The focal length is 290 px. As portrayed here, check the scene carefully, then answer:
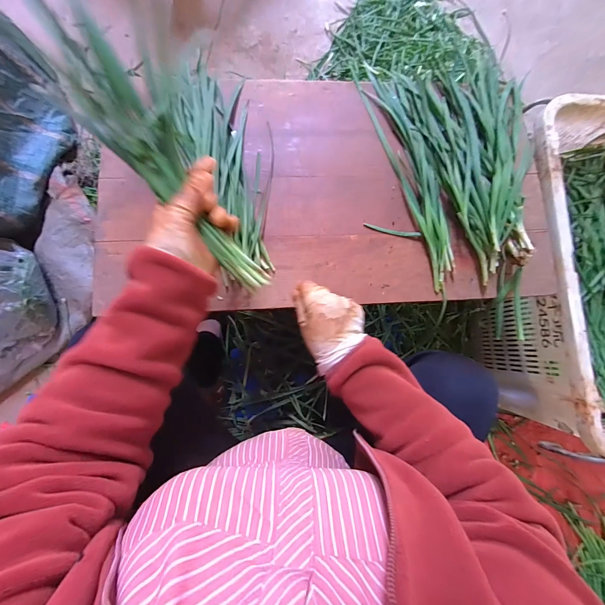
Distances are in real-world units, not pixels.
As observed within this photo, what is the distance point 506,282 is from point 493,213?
0.391 feet

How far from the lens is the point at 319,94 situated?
54.0 cm

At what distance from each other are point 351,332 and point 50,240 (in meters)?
0.838

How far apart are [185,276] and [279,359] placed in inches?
16.46

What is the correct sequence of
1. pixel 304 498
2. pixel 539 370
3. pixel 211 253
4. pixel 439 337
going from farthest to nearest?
pixel 439 337 > pixel 539 370 > pixel 211 253 > pixel 304 498

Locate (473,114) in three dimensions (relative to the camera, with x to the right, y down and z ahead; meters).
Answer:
(0.308, -0.340, 0.523)

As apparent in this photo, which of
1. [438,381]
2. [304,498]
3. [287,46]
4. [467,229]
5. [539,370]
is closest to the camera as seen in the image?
[304,498]

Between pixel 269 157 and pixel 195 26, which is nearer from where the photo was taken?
pixel 269 157

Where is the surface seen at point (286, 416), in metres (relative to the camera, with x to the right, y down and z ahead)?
(-0.036, 0.265, 0.670)

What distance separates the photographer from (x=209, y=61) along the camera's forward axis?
3.021 feet

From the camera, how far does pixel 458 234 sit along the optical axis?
50.2 cm

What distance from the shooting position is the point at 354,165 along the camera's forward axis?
1.689ft

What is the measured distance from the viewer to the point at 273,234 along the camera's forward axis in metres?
0.479

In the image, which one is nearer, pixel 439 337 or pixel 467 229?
pixel 467 229

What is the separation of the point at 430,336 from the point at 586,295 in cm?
33.5

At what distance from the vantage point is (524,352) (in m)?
0.610

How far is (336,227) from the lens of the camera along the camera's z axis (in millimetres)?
488

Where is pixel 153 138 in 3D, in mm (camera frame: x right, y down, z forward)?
(-148, -163, 287)

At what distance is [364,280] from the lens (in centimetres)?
47.5

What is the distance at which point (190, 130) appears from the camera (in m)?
0.482

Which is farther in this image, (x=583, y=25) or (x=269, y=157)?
(x=583, y=25)

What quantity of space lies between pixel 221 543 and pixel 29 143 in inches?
40.31

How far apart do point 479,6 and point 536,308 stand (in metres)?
1.084
